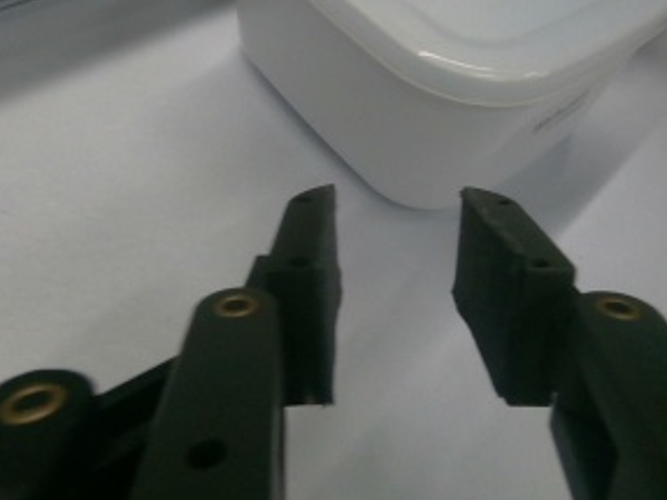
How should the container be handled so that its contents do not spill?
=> Keep it upright and level.
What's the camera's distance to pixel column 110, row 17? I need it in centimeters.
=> 20.2
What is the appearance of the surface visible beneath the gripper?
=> The surface is plain, smooth and pale white or light grey.
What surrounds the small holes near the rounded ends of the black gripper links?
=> Brass-coloured rings.
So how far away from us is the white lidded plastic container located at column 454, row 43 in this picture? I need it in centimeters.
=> 12.2
